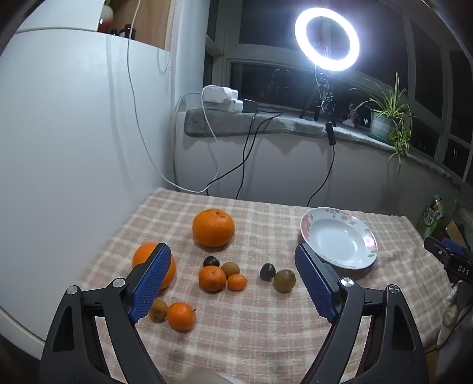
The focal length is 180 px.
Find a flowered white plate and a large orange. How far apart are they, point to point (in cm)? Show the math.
Flowered white plate: pixel (342, 240), depth ≈ 32.9 cm
Large orange: pixel (212, 226), depth ≈ 29.5 cm
Offset across the image ≈ 27.0 cm
Depth offset = 32.9 − 29.5 = 3.4 cm
Total distance = √(offset across the image² + depth offset²) = √(27.0² + 3.4²) = 27.2 cm
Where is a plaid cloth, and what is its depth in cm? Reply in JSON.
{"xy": [258, 333], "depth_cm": 18.2}
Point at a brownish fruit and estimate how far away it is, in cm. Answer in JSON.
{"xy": [230, 268], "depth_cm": 26.0}
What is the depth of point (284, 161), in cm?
55.3
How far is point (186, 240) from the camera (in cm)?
32.6
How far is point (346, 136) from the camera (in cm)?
47.0
